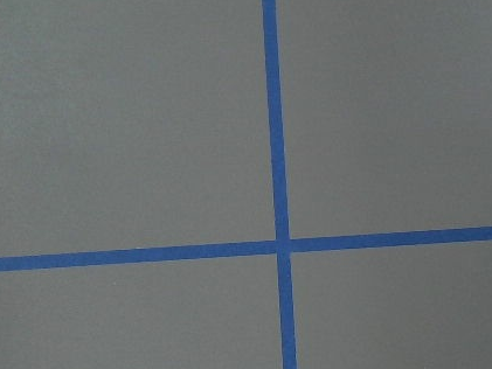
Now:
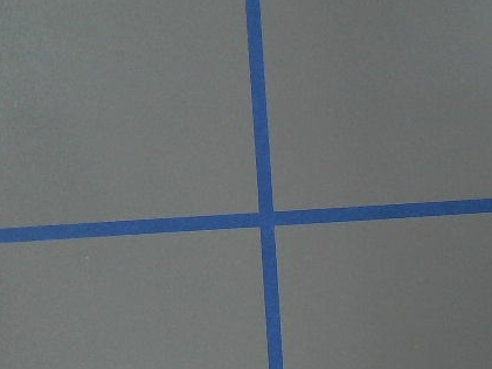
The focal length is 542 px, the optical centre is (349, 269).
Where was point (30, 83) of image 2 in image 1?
[63, 120]
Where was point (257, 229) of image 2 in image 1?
[274, 256]
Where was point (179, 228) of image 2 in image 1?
[200, 255]
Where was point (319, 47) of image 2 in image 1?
[333, 85]
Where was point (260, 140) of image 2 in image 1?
[277, 172]
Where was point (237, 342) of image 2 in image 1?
[255, 363]
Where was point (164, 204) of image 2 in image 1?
[186, 233]
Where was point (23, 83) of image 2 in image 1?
[57, 120]
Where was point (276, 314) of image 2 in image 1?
[292, 337]
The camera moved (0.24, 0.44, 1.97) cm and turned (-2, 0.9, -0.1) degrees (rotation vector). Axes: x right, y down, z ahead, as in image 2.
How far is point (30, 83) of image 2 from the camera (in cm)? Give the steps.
Match in image 1: (63, 120)
Lens distortion: small
Without the rotation = (63, 120) rotated by (2, -0.9, 0.1) degrees = (49, 98)
Disparity in x = 49 - 30 = 19 px
Pixels from centre = 49 - 349 = -300 px
Depth = (focal length × move right - pixels from centre × move ahead) / disparity = (542 × 0.24 - (-300) × 1.97) / 19 = (130.08 - (-591)) / 19 = 721.08 / 19 = 38.0 cm
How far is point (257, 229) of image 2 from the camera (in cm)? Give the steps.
Match in image 1: (274, 256)
Lens distortion: small
Without the rotation = (274, 256) rotated by (2, -0.9, 0.1) degrees = (265, 237)
Disparity in x = 265 - 257 = 8 px, too small to triangulate
Depth by eye ≈ 38.2 cm
